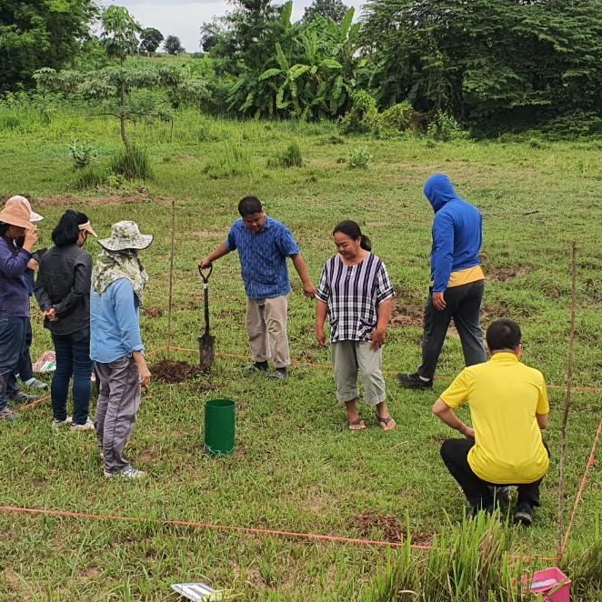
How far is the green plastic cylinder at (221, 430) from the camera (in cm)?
570.7
